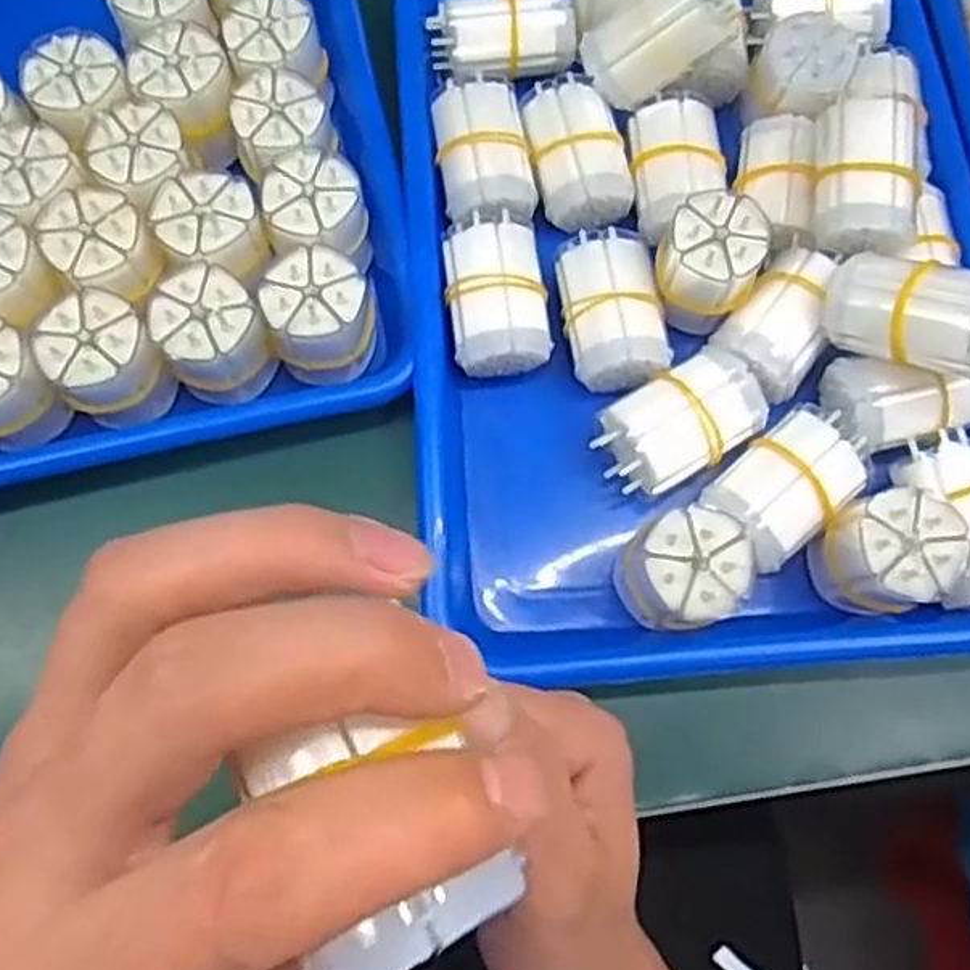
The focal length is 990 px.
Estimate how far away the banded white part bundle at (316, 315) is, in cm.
39.2
